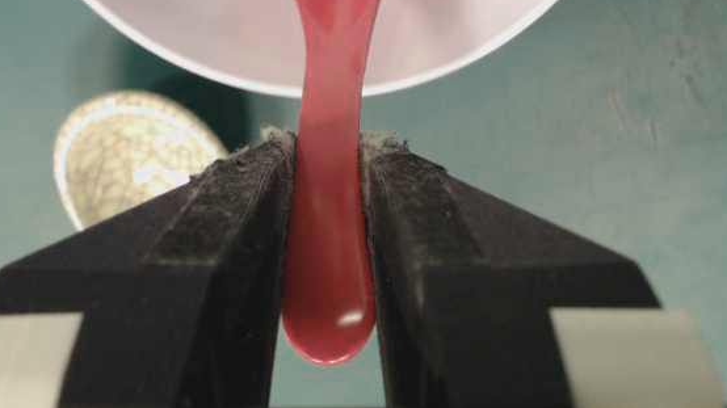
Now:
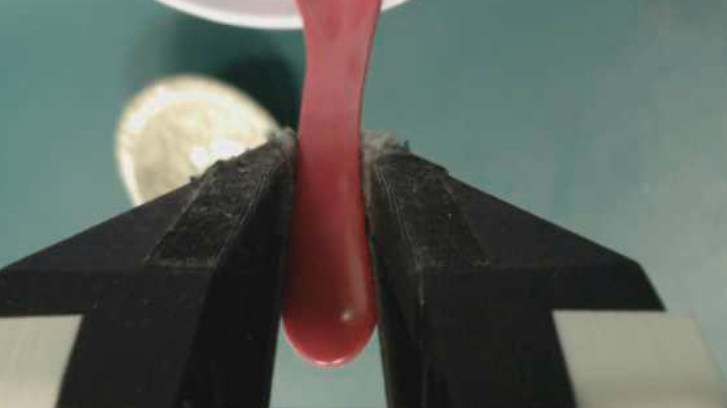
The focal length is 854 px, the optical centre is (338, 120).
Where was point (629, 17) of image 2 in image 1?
[594, 102]
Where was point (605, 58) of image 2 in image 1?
[563, 135]
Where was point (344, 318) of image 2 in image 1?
moved
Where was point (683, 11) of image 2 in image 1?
[646, 106]
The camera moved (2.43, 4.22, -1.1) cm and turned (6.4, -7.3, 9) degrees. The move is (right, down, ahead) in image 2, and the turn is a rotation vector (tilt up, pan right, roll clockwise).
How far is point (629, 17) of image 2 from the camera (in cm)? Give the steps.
In image 1: (594, 102)
Lens distortion: small
Without the rotation = (594, 102) rotated by (-6.4, 7.3, -9) degrees = (719, 148)
Parallax in y = 148 - 17 = 131 px
Pixels from centre = 148 - 120 = 28 px
Depth = (focal length * move down - pixels from centre * move ahead) / parallax = (854 * 4.22 - 28 * (-1.1)) / 131 = (3603.88 - (-30.8)) / 131 = 3634.68 / 131 = 27.7 cm
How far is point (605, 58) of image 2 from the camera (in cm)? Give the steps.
In image 1: (563, 135)
Lens distortion: small
Without the rotation = (563, 135) rotated by (-6.4, 7.3, -9) degrees = (693, 187)
Parallax in y = 187 - 58 = 129 px
Pixels from centre = 187 - 120 = 67 px
Depth = (focal length * move down - pixels from centre * move ahead) / parallax = (854 * 4.22 - 67 * (-1.1)) / 129 = (3603.88 - (-73.7)) / 129 = 3677.58 / 129 = 28.5 cm
